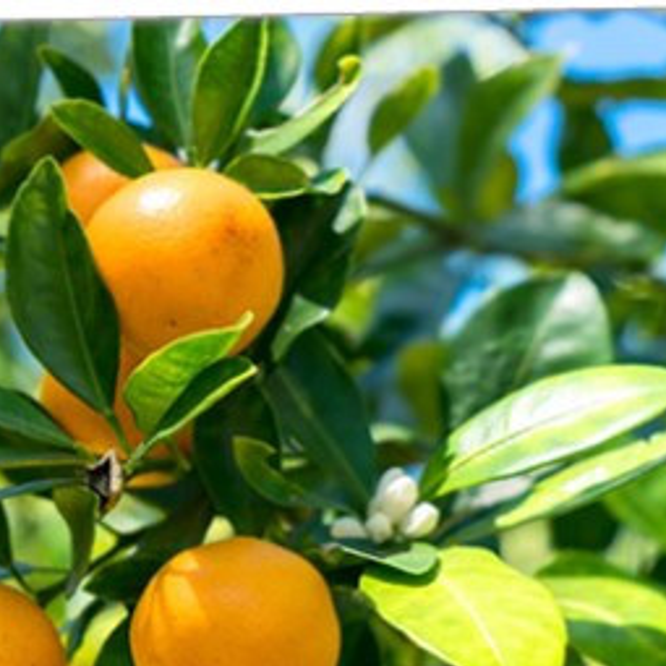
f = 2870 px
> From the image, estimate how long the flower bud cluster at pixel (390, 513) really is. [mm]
I'd guess 24 mm.
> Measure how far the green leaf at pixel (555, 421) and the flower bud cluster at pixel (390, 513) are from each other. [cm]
Somewhere around 5 cm.
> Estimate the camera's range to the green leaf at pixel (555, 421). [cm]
68 cm from the camera.
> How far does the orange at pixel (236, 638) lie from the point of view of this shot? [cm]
That's 63 cm.
